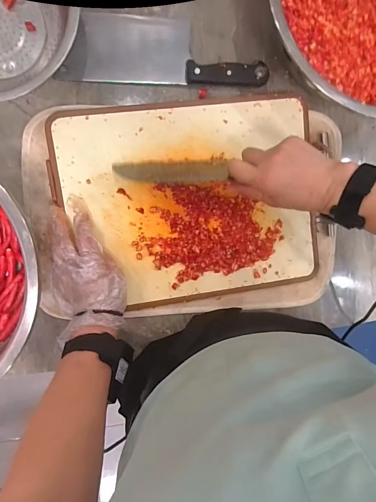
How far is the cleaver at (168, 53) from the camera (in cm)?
43.5
